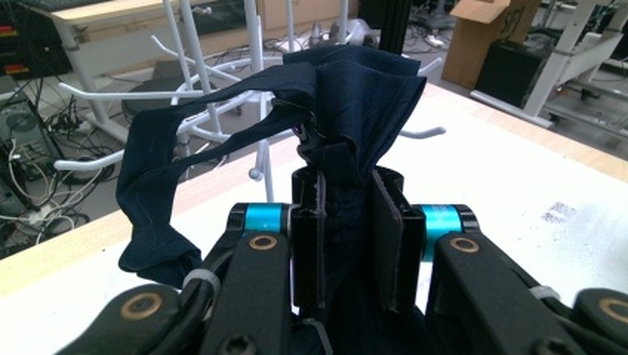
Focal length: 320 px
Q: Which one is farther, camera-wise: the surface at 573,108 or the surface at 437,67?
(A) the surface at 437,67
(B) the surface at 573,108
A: A
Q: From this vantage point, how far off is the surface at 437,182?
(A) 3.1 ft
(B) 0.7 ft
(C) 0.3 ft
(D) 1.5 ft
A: D
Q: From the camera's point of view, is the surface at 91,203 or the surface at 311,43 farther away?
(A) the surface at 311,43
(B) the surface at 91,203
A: A
